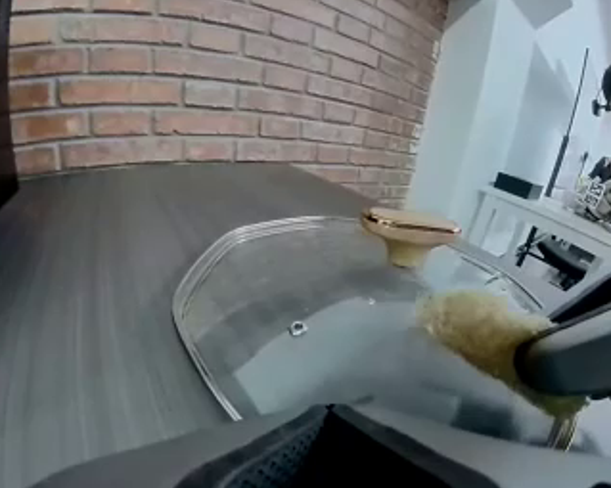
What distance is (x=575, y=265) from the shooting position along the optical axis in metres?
1.433

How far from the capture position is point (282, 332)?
17.2 cm

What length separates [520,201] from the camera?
0.926 m

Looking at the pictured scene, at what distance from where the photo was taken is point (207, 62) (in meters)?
0.542

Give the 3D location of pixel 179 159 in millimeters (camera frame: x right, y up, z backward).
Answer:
(-274, 184, -595)

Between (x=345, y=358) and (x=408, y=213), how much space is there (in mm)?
108

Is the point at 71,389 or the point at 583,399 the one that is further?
the point at 71,389

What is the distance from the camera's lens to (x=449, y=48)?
33.91 inches

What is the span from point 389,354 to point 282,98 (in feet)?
2.208

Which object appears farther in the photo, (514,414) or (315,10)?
(315,10)

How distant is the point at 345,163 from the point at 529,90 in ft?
3.904

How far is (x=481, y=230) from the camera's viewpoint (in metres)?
1.085

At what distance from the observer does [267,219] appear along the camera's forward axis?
34.9 centimetres

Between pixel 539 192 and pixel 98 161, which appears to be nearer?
pixel 98 161

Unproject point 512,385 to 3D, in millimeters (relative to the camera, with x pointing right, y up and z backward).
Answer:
(95, -65, -105)

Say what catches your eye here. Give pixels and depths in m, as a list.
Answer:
- lid (286, 301): 0.201 m

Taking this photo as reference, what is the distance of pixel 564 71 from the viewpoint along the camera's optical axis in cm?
134.9

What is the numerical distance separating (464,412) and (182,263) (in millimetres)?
229
